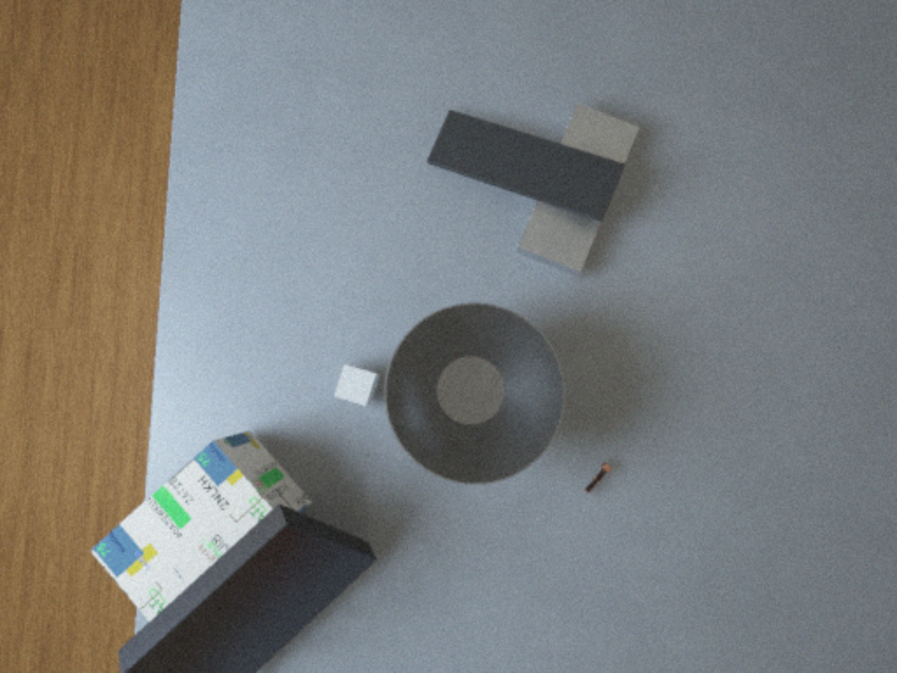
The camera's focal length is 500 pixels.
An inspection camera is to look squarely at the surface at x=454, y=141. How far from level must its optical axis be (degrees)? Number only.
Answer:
80
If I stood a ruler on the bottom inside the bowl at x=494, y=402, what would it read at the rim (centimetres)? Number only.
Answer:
5.5
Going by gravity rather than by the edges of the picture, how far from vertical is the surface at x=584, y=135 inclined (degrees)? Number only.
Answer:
90
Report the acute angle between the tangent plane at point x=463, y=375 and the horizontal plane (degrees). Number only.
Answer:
0
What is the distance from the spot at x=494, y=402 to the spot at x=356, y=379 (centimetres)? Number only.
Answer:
10.2
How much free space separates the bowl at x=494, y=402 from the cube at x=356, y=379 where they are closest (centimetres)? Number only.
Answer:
2.4
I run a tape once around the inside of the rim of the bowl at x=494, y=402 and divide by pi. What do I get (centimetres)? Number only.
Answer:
11.2
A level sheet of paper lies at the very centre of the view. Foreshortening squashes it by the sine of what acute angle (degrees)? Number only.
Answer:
85
